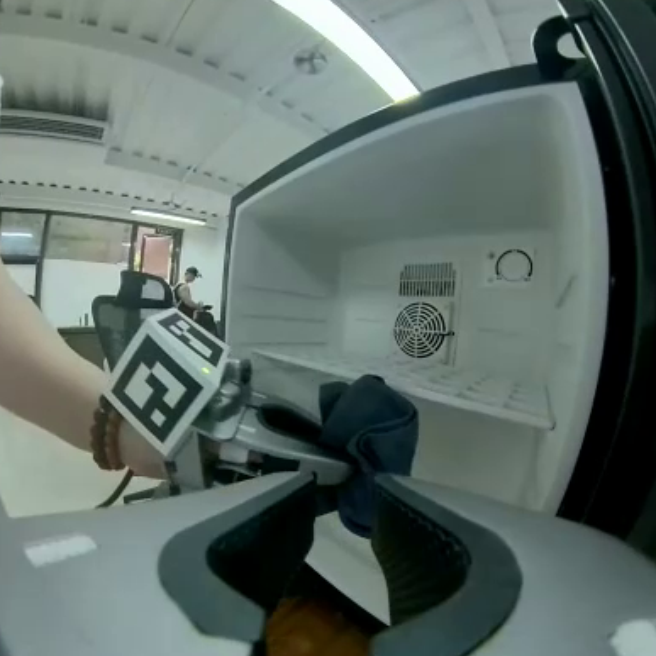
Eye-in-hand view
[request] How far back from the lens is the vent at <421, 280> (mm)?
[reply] 365 mm.
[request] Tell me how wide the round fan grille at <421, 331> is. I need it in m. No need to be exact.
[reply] 0.08 m.
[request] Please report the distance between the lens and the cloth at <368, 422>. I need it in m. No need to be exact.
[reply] 0.18 m.
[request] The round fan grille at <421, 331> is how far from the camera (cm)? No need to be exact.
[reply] 35 cm.
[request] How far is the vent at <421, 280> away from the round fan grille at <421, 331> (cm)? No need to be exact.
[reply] 8 cm.
